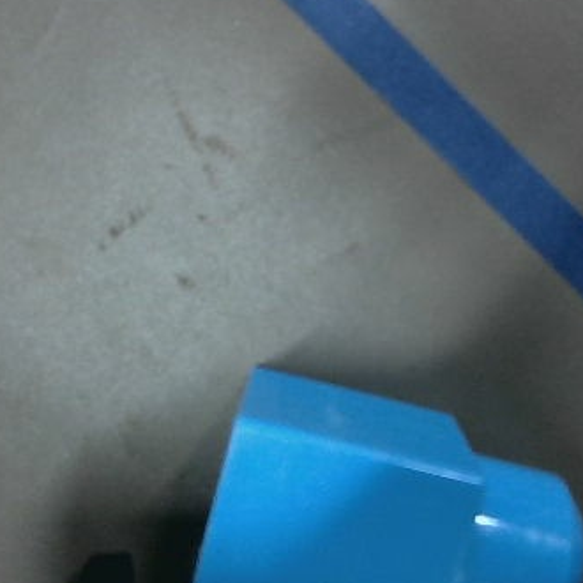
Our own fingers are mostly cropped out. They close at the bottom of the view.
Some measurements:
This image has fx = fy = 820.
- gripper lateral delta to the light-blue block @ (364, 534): Left: 0.6cm.
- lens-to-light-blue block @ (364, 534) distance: 11.9cm.
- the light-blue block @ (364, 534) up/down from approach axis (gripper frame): Up: 2.4cm.
